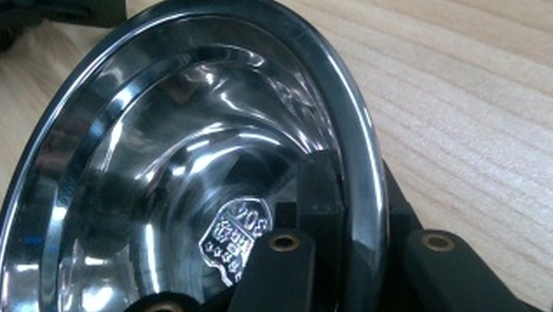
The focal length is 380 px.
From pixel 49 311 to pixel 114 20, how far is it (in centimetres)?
16.1

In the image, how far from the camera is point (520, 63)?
0.115m

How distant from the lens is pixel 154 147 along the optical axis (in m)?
0.148

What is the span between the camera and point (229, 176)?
132 millimetres

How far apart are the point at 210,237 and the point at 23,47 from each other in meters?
0.255

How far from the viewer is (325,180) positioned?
0.081 meters

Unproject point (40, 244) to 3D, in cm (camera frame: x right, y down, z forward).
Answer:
(-7.9, 3.0, 13.4)

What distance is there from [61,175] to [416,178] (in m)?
0.125

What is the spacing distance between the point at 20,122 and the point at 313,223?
0.845ft

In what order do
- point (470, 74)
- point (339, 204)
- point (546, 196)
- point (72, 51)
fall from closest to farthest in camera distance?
point (339, 204) → point (546, 196) → point (470, 74) → point (72, 51)

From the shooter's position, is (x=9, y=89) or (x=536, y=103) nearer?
(x=536, y=103)

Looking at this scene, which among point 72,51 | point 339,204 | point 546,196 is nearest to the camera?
point 339,204

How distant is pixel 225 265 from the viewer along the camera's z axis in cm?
12.0

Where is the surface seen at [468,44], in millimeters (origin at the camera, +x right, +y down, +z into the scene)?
(66, -39, 126)

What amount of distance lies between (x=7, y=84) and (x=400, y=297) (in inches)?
12.36

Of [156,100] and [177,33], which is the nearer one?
[177,33]

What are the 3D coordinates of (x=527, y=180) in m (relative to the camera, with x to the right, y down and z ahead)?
(0.073, 0.007, 0.104)

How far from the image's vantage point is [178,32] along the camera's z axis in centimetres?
11.7

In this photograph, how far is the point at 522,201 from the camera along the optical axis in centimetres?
10.3

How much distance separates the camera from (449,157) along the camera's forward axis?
11.7 centimetres

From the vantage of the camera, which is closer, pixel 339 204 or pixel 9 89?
pixel 339 204

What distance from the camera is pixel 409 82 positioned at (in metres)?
0.132

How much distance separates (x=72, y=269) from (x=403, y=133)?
124 mm
